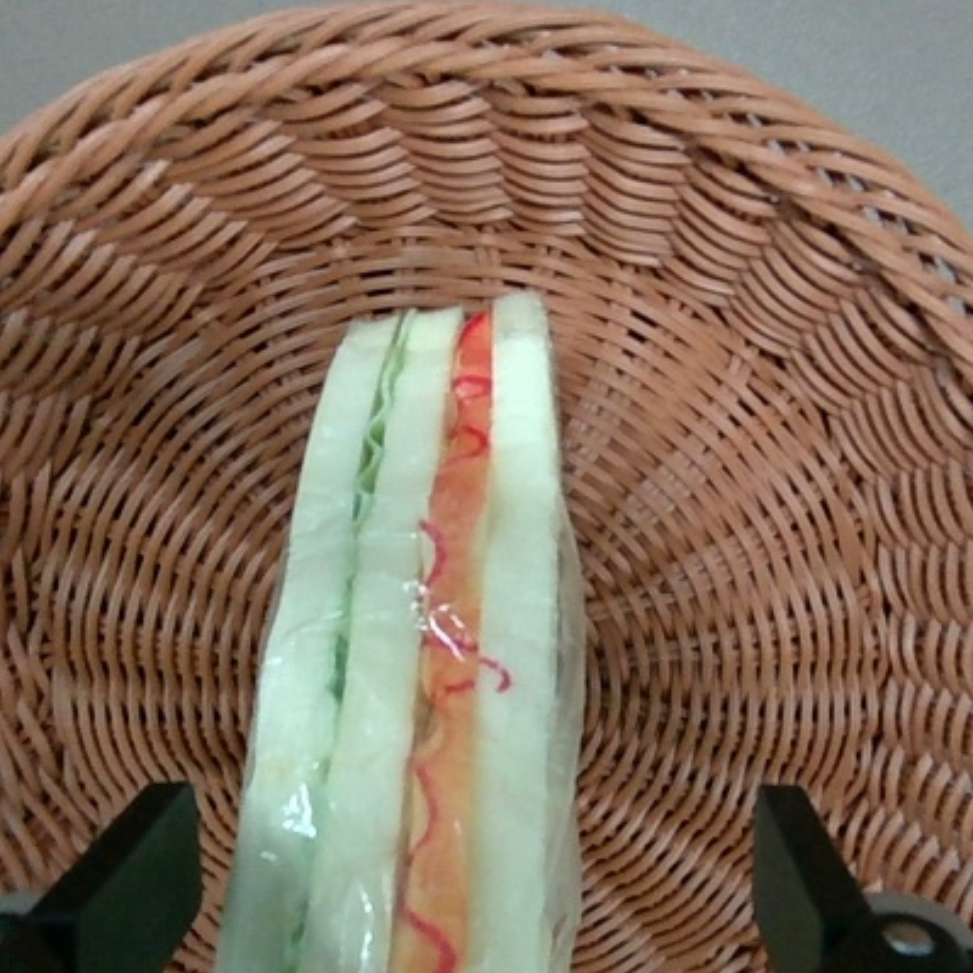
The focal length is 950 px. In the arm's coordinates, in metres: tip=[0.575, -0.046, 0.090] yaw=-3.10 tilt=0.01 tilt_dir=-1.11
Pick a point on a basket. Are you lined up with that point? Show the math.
Basket: pixel (816, 458)
Spot straight below the gripper: (483, 798)
Error right in the picture ≈ 0.077 m
Error up in the picture ≈ 0.049 m
Picture right, in the arm's axes = (cos(yaw), sin(yaw)) = (cos(-3.10), sin(-3.10)) = (-0.999, -0.042)
Picture up, in the arm's axes = (-sin(yaw), cos(yaw)) = (0.042, -0.999)
Move = error right × picture right + error up × picture up = 0.077 × (-0.999, -0.042) + 0.049 × (0.042, -0.999) = (-0.075, -0.052) m
Goal = tip + move = (0.575, -0.046) + (-0.075, -0.052) = (0.500, -0.098) m
Distance to move = √((-0.075)² + (-0.052)²) = 0.091 m
Lined up (within 0.02 m)? 0.091 ≥ 0.02, so no
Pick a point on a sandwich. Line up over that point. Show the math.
Sandwich: pixel (426, 706)
Spot straight below the gripper: (483, 798)
Error right in the picture ≈ -0.008 m
Error up in the picture ≈ 0.019 m
Picture right, in the arm's axes = (cos(yaw), sin(yaw)) = (cos(-3.10), sin(-3.10)) = (-0.999, -0.042)
Picture up, in the arm's axes = (-sin(yaw), cos(yaw)) = (0.042, -0.999)
Move = error right × picture right + error up × picture up = -0.008 × (-0.999, -0.042) + 0.019 × (0.042, -0.999) = (0.009, -0.019) m
Goal = tip + move = (0.575, -0.046) + (0.009, -0.019) = (0.584, -0.065) m
Distance to move = √(0.009² + (-0.019)²) = 0.021 m
Lined up before moving (within 0.02 m)? 0.021 ≥ 0.02, so no
